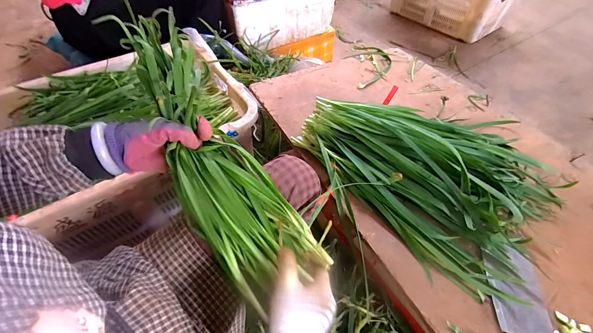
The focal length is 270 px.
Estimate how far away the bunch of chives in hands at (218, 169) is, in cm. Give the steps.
Edges: (126, 0), (301, 271)
Physical size ≈ 44.3 cm
Size in pixels = √((301 − 126)² + (271 − 0)²) = 323 px
Distance = focal length × physical size ÷ size in pixels = 270 × 44.3 ÷ 323 = 37.0 cm
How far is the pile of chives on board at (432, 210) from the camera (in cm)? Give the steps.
Edges: (291, 138), (518, 276)
Physical size ≈ 47.0 cm
Size in pixels = √((518 − 291)² + (276 − 138)²) = 266 px
Distance = focal length × physical size ÷ size in pixels = 270 × 47.0 ÷ 266 = 47.7 cm
